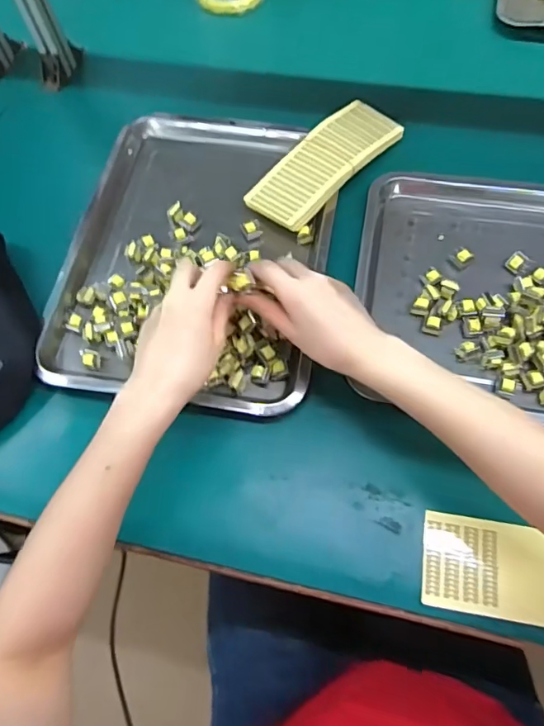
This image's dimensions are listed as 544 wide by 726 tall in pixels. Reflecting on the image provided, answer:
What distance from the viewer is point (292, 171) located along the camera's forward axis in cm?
57.4

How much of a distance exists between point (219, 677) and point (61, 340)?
425 millimetres

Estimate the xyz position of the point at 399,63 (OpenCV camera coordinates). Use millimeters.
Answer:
(252, -591, 969)

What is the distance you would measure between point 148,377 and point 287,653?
38.1 centimetres

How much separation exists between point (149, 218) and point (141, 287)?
0.393 ft

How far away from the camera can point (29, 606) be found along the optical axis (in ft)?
1.117

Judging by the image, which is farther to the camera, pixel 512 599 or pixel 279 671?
pixel 279 671

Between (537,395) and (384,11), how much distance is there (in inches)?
32.74

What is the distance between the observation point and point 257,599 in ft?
1.880

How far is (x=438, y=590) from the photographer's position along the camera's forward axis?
40.7cm

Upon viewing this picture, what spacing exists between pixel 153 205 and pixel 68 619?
0.441m

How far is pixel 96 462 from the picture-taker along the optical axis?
364 millimetres

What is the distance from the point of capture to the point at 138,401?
36.6 centimetres

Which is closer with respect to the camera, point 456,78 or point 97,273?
point 97,273

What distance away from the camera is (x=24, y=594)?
1.119 ft

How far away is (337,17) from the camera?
917mm

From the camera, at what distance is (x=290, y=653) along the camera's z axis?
1.821 feet

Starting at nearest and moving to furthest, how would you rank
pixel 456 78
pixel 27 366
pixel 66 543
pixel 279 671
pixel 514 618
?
pixel 66 543 → pixel 514 618 → pixel 27 366 → pixel 279 671 → pixel 456 78

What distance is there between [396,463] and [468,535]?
0.083 m

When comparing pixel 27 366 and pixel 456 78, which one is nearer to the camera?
pixel 27 366

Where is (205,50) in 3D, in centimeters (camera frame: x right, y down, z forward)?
(-12.2, -56.7, 89.5)

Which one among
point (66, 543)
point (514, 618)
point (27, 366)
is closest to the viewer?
point (66, 543)

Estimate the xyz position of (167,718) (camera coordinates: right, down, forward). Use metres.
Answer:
(-0.132, 0.448, 0.622)
